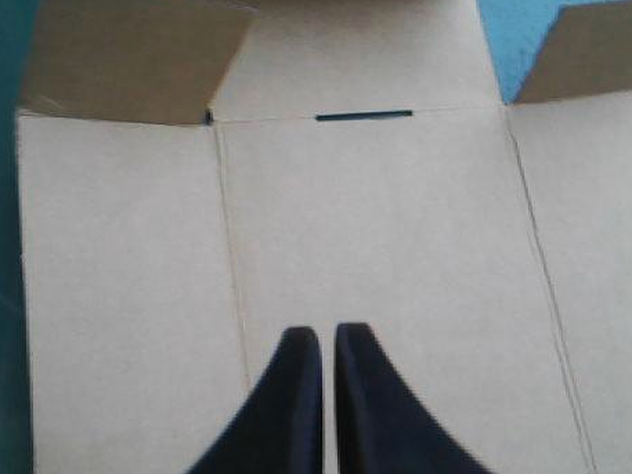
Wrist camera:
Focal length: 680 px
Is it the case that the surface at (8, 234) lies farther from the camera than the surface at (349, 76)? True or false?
false
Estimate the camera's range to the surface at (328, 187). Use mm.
387 mm
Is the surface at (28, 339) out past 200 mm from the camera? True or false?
true
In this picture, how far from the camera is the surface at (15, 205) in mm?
352 mm
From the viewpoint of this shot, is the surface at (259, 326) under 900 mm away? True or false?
true
